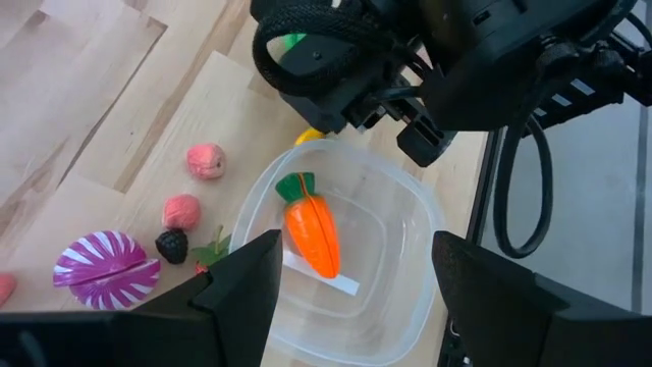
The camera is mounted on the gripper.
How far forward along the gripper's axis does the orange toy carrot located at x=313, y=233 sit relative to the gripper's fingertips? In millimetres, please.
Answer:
The orange toy carrot located at x=313, y=233 is 140 millimetres ahead.
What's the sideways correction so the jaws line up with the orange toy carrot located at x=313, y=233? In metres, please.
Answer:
0.023 metres left, roughly.
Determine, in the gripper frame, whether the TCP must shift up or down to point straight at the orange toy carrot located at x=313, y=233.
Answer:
For pointing at the orange toy carrot located at x=313, y=233, the required vertical shift in gripper coordinates is down.
